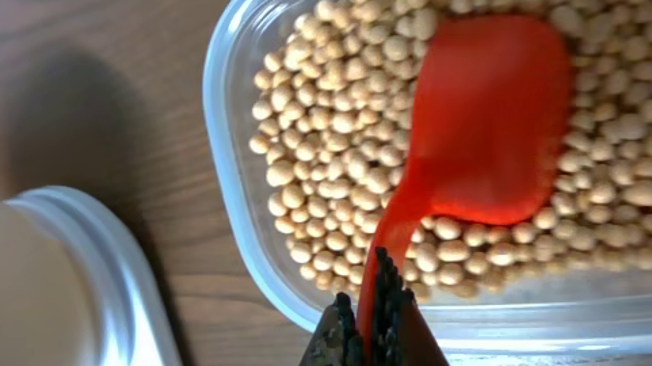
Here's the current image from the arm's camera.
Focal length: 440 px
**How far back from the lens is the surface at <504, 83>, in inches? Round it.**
4 in

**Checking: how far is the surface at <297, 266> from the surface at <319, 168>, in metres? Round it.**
0.03 m

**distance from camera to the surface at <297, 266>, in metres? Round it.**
0.15 m

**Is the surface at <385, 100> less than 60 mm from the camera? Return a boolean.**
false

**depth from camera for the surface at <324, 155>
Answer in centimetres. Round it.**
15 cm

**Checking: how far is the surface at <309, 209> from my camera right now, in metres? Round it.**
0.15 m

